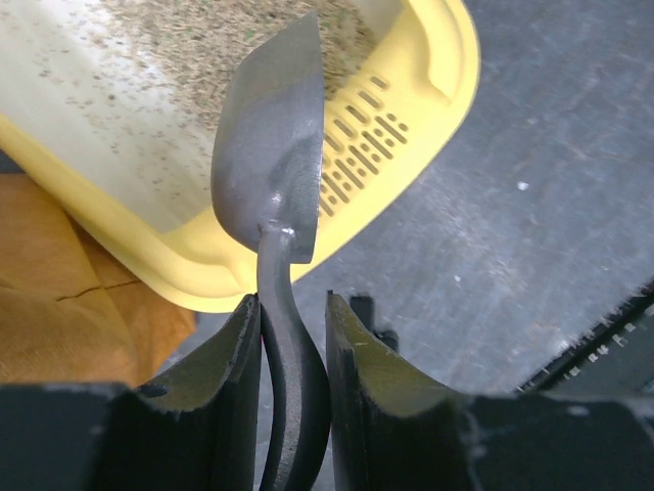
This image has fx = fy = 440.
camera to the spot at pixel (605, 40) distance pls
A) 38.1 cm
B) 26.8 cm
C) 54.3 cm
A
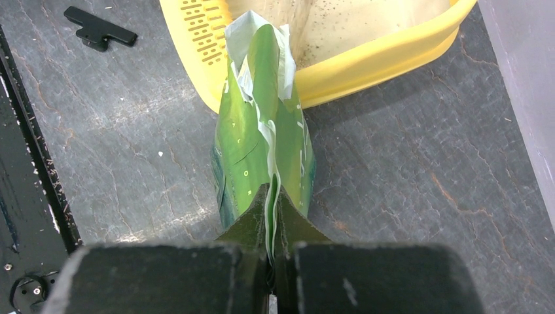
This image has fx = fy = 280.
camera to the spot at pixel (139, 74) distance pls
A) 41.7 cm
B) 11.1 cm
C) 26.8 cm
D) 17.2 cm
A
